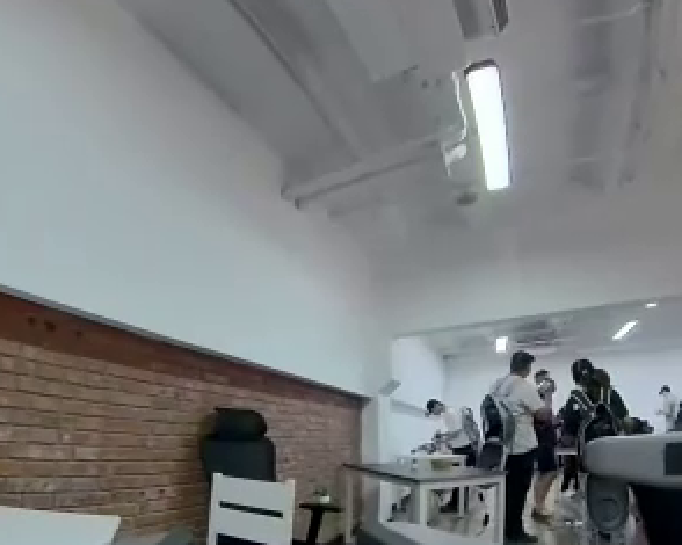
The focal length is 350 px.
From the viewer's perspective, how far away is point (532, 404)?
9.771 feet

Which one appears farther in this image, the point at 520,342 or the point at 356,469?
the point at 520,342

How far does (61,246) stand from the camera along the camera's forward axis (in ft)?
3.262

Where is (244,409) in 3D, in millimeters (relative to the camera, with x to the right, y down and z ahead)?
(-548, 790, 1862)

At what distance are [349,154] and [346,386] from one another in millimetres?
1914

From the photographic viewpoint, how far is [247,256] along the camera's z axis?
6.603 ft

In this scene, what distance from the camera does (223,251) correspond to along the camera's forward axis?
182.6cm

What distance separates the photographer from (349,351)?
123.00 inches

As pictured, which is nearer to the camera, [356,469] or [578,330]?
[356,469]

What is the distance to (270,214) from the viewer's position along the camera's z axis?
2.368m

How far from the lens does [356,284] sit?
361.8cm

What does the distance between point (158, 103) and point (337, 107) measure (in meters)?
1.299

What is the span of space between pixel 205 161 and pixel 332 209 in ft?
5.345

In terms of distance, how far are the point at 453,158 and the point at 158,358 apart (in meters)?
2.149

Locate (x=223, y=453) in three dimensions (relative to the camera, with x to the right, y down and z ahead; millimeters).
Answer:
(-543, 856, 1444)

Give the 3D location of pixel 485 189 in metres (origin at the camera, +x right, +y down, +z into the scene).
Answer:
(1.153, -0.682, 2.823)

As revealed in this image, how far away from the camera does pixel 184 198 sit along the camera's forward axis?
1.641 m

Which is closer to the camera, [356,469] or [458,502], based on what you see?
[356,469]

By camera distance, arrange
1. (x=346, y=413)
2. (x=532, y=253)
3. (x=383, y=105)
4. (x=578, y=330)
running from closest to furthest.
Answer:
(x=383, y=105) → (x=346, y=413) → (x=532, y=253) → (x=578, y=330)

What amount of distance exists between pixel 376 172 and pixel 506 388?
2.241 metres

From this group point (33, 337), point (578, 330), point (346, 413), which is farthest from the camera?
point (578, 330)

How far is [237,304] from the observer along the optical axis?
1.830 metres

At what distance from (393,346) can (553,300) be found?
1677 mm
